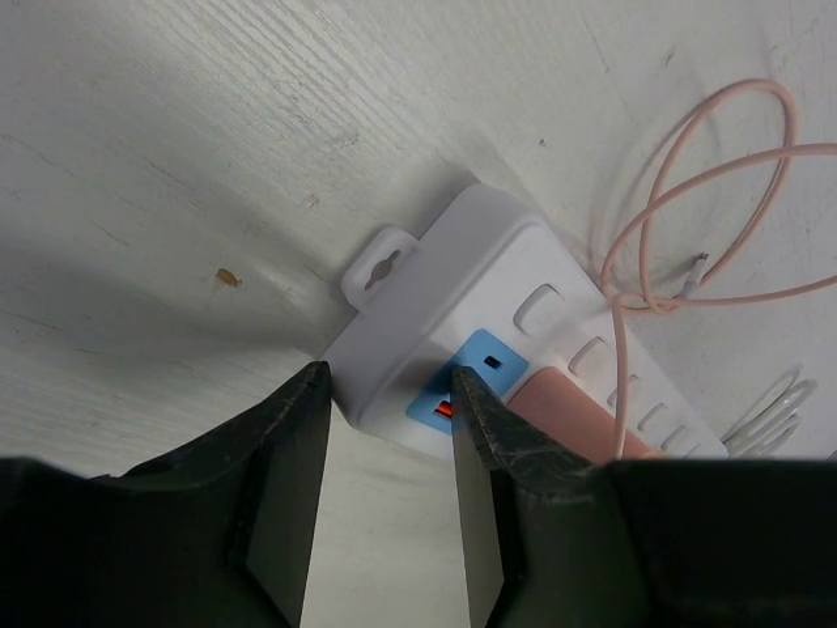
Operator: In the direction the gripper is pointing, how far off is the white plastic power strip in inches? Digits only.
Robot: 0.5
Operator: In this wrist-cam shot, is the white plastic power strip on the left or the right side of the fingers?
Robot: right
